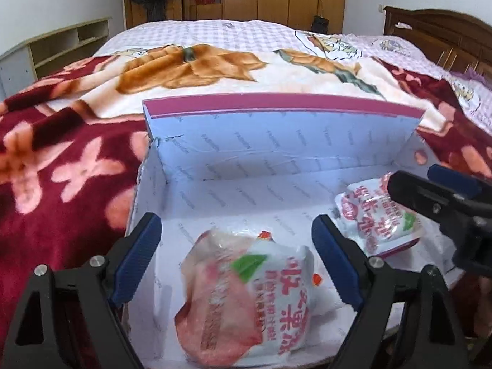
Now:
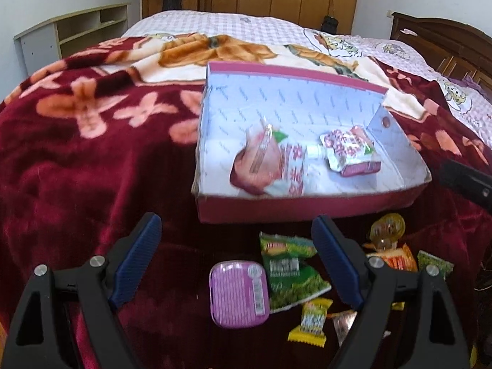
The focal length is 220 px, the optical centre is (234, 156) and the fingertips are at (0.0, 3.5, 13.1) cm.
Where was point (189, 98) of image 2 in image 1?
[142, 144]
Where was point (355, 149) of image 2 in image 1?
[390, 223]
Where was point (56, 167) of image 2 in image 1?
out of view
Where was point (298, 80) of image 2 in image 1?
[299, 113]
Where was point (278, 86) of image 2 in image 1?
[266, 125]
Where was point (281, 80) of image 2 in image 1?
[270, 115]
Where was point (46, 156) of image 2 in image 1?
out of view
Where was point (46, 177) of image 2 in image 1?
out of view
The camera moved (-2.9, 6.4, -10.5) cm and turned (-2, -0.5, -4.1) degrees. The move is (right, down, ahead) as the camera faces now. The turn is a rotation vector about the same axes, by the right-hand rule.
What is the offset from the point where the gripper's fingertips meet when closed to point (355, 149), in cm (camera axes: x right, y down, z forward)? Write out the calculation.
In image 1: (390, 223)
Lens distortion: too large to triangulate
Depth ≈ 23.6 cm
Right of the camera ≈ 14.5 cm
Down from the camera ≈ -0.8 cm
Offset = (right, down, depth) - fingertips = (14.5, -0.8, 23.6) - (0.0, 3.5, 13.1) = (14.5, -4.3, 10.5) cm
If I closed now, would that point be between the fingertips? no
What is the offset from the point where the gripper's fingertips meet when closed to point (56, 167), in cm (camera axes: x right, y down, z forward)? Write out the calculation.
In image 1: out of view, so can't triangulate
Depth ≈ 19.2 cm
Right of the camera ≈ -20.5 cm
Down from the camera ≈ 1.3 cm
Offset = (right, down, depth) - fingertips = (-20.5, 1.3, 19.2) - (0.0, 3.5, 13.1) = (-20.5, -2.2, 6.1) cm
If I closed now, would that point be between the fingertips? no
